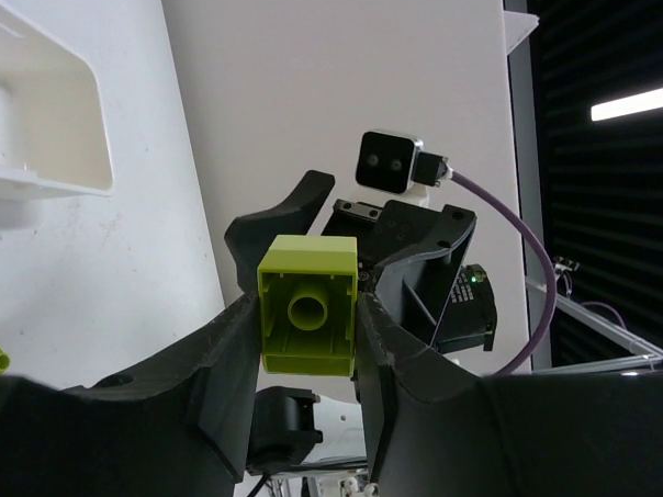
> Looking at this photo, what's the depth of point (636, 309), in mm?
Around 3032 mm.
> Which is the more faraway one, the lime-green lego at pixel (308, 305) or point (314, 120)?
That's point (314, 120).
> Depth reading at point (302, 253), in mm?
It's 151 mm away.
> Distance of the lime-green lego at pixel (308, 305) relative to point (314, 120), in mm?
Around 625 mm.
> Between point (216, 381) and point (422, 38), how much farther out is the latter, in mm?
That's about 629 mm.
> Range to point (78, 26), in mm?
Estimated at 406 mm.
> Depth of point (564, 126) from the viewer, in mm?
I'd say 3506 mm.
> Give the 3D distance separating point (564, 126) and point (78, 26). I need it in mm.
It's about 3858 mm.
